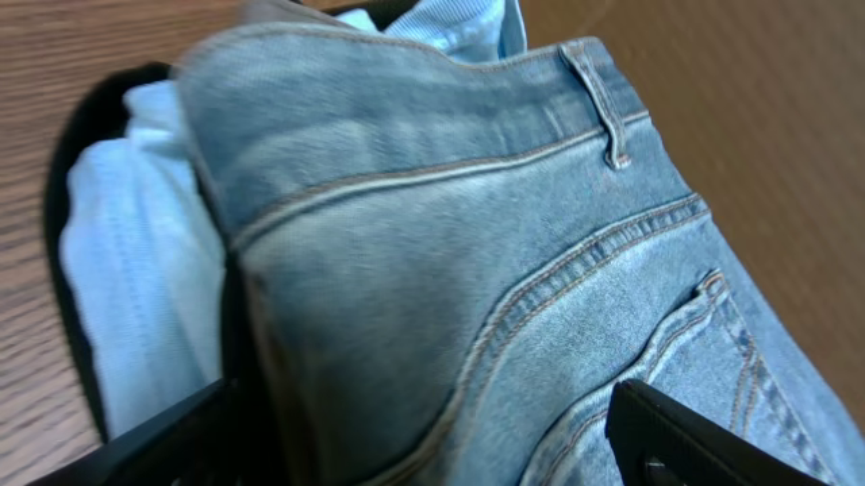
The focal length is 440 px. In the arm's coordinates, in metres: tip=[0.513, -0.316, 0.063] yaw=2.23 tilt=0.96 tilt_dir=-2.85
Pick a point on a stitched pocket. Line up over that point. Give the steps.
Stitched pocket: at (698, 362)
Going straight down, the gripper lands at: (424, 402)
Offset right in the picture ≈ 0.113 m
Offset up in the picture ≈ 0.019 m
Picture right, in the arm's axes = (cos(yaw), sin(yaw)) = (cos(2.23), sin(2.23)) = (-0.612, 0.790)
Picture up, in the arm's axes = (-sin(yaw), cos(yaw)) = (-0.790, -0.612)
Move = offset right × picture right + offset up × picture up = 0.113 × (-0.612, 0.790) + 0.019 × (-0.790, -0.612) = (-0.084, 0.078) m
Target = tip + move = (0.513, -0.316) + (-0.084, 0.078) = (0.429, -0.238) m
Distance to move = √((-0.084)² + 0.078²) = 0.115 m
Lined up already (within 0.02 m)? 0.115 ≥ 0.02, so no
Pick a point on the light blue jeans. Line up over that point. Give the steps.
Light blue jeans: at (493, 269)
Going straight down, the gripper lands at: (424, 402)
Offset right in the picture ≈ 0.020 m
Offset up in the picture ≈ 0.035 m
Picture right, in the arm's axes = (cos(yaw), sin(yaw)) = (cos(2.23), sin(2.23)) = (-0.612, 0.790)
Picture up, in the arm's axes = (-sin(yaw), cos(yaw)) = (-0.790, -0.612)
Move = offset right × picture right + offset up × picture up = 0.020 × (-0.612, 0.790) + 0.035 × (-0.790, -0.612) = (-0.040, -0.006) m
Target = tip + move = (0.513, -0.316) + (-0.040, -0.006) = (0.473, -0.322) m
Distance to move = √((-0.040)² + (-0.006)²) = 0.040 m
Lined up already (within 0.02 m)? 0.040 ≥ 0.02, so no
